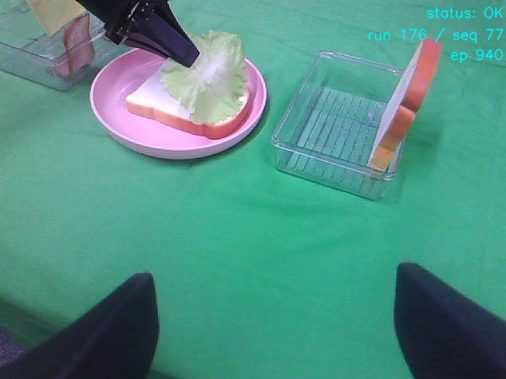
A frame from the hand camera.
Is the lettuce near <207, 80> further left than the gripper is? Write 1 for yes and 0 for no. 1
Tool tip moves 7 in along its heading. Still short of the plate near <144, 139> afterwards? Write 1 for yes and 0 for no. 1
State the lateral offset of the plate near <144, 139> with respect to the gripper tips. 5.4 in to the left or so.
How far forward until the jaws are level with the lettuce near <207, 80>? It's 15.1 in.
